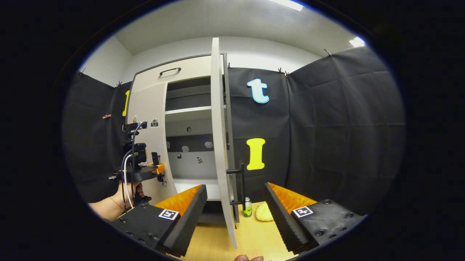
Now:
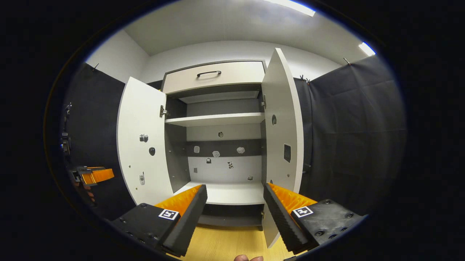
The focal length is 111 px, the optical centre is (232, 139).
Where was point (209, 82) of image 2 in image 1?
[169, 79]
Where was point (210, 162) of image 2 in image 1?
[181, 157]
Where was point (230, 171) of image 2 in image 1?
[199, 166]
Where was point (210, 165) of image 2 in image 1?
[181, 160]
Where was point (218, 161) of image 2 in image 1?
[188, 156]
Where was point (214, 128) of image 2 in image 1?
[182, 123]
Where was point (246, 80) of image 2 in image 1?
[205, 74]
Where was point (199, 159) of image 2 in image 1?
[170, 154]
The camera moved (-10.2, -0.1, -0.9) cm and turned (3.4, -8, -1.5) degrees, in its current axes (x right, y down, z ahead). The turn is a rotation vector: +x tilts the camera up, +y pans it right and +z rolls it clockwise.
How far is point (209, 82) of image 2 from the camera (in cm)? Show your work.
Same point in image 1: (169, 79)
Lens distortion: too large to triangulate
Depth by eye ≈ 37.7 cm
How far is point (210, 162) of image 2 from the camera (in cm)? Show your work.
Same point in image 1: (181, 157)
Lens distortion: too large to triangulate
Depth by eye ≈ 64.3 cm
